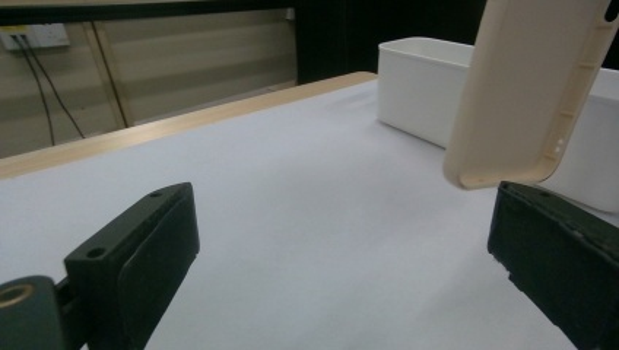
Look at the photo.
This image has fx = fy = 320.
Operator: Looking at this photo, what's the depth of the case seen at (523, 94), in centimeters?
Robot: Roughly 17.3 cm.
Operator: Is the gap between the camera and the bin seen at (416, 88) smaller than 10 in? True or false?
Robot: false
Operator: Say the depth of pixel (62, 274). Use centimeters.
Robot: Somewhere near 20.7 cm.
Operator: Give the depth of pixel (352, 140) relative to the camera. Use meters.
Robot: Depth: 0.370 m.
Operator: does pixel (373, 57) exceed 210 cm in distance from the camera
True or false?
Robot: false
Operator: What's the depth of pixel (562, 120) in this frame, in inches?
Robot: The depth is 7.3 in.
